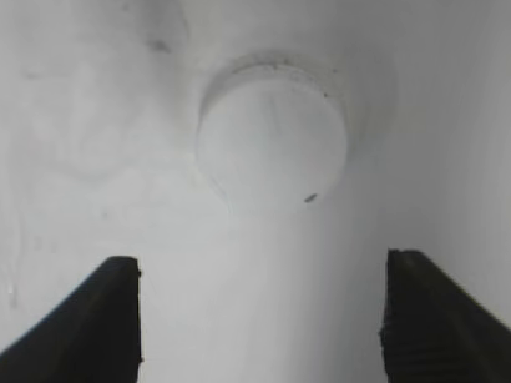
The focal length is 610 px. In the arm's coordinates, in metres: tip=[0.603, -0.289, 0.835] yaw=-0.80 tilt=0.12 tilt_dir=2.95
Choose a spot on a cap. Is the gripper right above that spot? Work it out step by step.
Cap: pixel (271, 137)
Where the gripper would land: (278, 178)
Gap right in the image ≈ -0.002 m
Gap up in the image ≈ 0.012 m
Image right, in the arm's axes = (cos(yaw), sin(yaw)) = (cos(-0.80), sin(-0.80)) = (0.697, -0.717)
Image up, in the arm's axes = (-sin(yaw), cos(yaw)) = (0.717, 0.697)
Move = gap right × image right + gap up × image up = -0.002 × (0.697, -0.717) + 0.012 × (0.717, 0.697) = (0.007, 0.010) m
Goal = tip + move = (0.603, -0.289) + (0.007, 0.010) = (0.610, -0.279) m
Distance to move = √(0.007² + 0.010²) = 0.012 m
Lined up (within 0.02 m)? 0.012 < 0.02, so yes
